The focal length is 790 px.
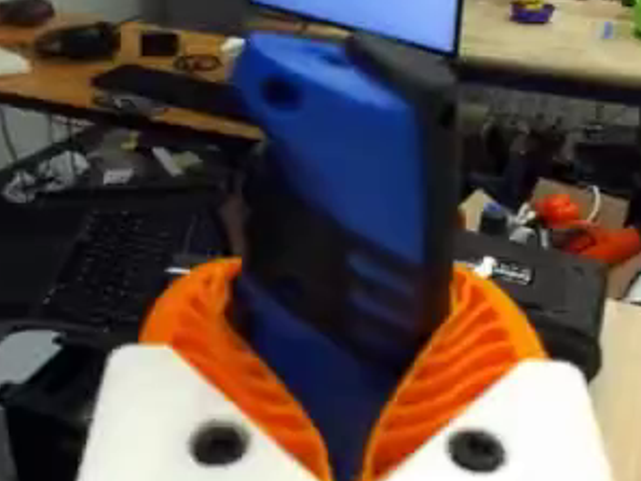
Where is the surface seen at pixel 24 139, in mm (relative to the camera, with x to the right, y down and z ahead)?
(-1129, -388, 3008)

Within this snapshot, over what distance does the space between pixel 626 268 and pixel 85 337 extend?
2.817ft

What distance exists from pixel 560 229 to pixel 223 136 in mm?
653

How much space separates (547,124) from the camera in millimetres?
3290

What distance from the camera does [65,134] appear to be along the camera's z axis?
3.225 m

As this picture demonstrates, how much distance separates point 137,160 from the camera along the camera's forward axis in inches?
123.99

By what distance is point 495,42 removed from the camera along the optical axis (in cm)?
234.3

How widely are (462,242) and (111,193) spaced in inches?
19.32

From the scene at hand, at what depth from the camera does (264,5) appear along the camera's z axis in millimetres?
1754

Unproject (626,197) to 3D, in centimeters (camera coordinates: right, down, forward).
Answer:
(104.1, -14.7, 268.2)

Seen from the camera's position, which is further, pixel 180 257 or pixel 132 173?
pixel 132 173

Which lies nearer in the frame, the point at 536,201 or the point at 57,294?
the point at 57,294

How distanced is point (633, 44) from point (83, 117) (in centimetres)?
168.5

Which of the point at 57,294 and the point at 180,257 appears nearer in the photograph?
the point at 57,294

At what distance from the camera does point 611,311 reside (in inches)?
33.47

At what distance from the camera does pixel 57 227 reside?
3.198 ft

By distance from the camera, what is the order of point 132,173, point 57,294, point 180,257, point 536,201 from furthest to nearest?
point 132,173, point 536,201, point 180,257, point 57,294

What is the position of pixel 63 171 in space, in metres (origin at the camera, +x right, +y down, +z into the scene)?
(-0.995, -0.269, 3.056)

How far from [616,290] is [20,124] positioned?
252.4 cm

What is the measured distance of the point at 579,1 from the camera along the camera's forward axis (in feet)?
9.480

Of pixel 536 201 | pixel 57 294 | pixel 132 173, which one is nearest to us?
pixel 57 294

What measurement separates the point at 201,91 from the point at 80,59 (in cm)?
40.0

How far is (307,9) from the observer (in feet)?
5.488
